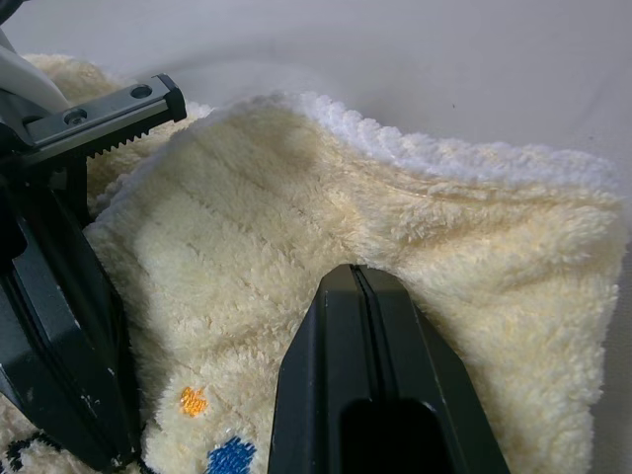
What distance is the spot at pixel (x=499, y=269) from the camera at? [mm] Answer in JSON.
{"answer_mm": 79}
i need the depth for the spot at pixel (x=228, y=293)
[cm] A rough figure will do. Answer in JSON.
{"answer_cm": 9}
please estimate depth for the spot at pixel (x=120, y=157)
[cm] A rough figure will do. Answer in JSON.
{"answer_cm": 13}
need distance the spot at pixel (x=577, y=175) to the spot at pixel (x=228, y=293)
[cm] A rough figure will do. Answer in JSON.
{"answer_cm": 8}
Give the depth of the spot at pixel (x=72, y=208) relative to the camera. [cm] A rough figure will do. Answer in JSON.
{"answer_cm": 10}
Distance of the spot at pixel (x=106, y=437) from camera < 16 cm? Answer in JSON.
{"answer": true}
